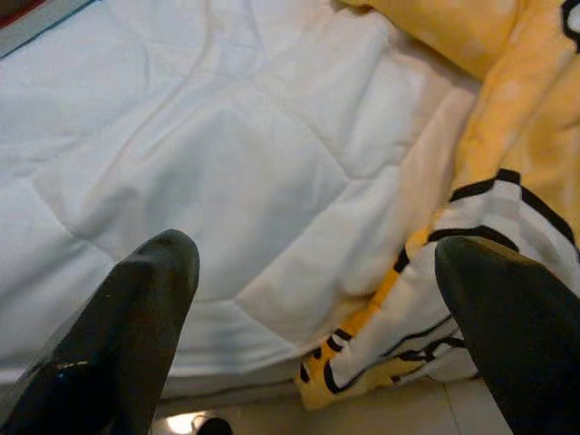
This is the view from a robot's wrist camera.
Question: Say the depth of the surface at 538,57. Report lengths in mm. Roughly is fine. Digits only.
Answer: 183

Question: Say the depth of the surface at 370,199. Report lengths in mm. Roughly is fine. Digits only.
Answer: 195

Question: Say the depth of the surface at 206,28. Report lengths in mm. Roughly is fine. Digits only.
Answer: 208

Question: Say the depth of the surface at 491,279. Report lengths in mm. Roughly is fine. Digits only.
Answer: 79

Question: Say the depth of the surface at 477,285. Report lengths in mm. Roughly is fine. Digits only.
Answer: 84

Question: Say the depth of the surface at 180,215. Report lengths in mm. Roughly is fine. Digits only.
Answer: 171

